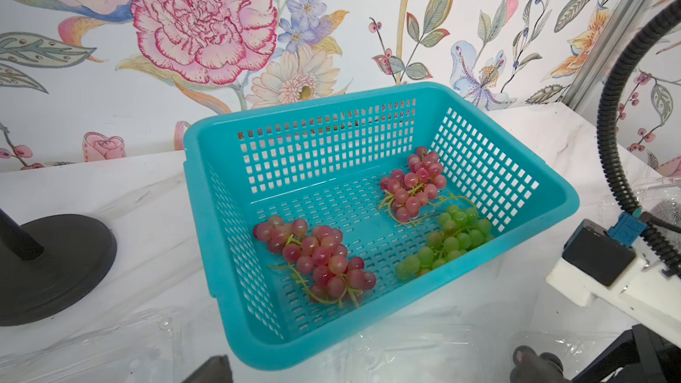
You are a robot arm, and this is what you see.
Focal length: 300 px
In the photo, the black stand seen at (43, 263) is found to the left of the gripper.
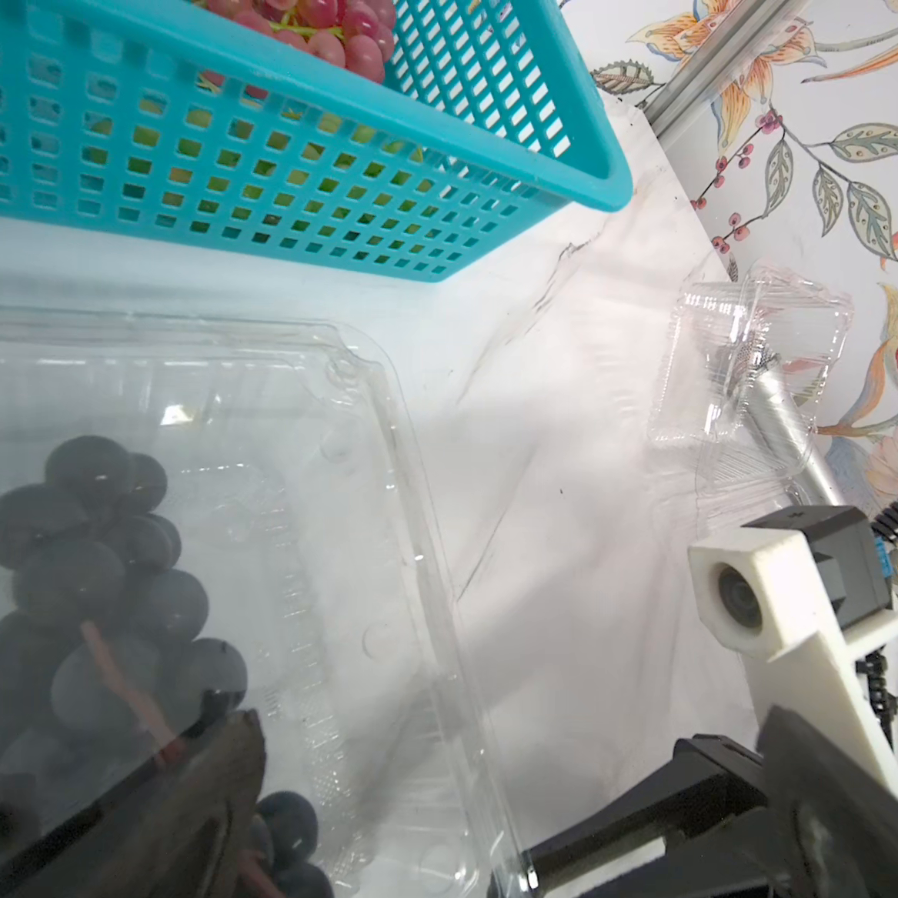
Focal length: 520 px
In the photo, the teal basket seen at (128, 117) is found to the left of the gripper.
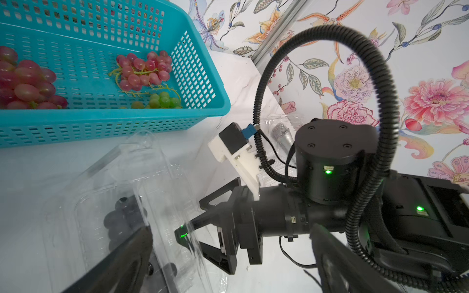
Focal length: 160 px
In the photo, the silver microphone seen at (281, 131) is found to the right of the gripper.
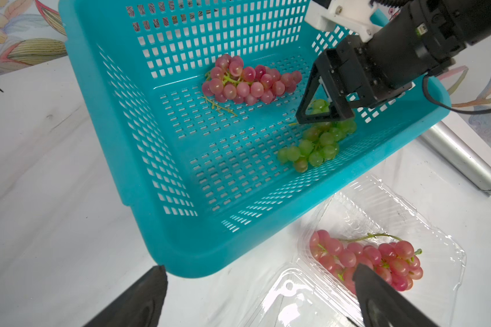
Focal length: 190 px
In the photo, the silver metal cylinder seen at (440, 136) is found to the right of the gripper.
